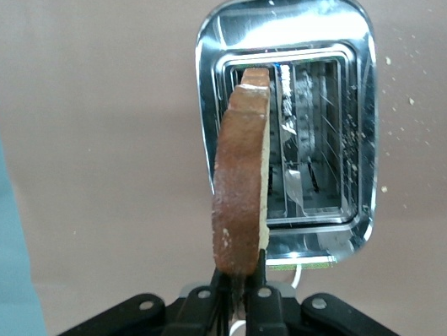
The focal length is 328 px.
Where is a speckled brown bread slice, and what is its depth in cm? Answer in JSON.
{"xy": [241, 182], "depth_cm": 11.8}
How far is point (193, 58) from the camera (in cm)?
44.1
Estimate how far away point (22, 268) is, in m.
0.544
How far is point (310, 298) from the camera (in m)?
0.113
